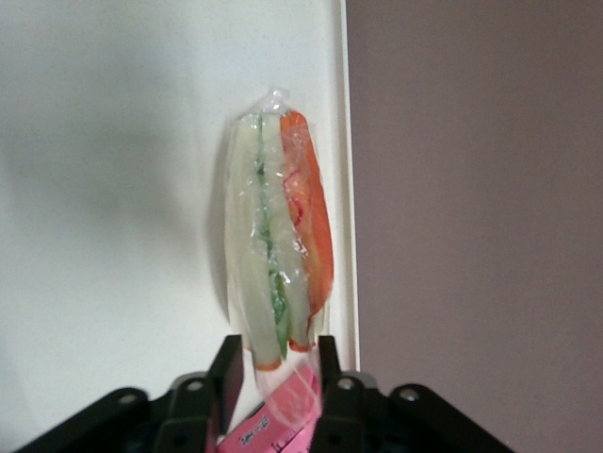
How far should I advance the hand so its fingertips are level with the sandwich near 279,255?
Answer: 2.0 centimetres
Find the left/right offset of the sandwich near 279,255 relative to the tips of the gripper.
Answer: 0.3 centimetres left
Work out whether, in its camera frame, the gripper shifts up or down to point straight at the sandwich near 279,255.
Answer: up
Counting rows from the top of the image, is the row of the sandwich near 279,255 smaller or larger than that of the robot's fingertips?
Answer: smaller
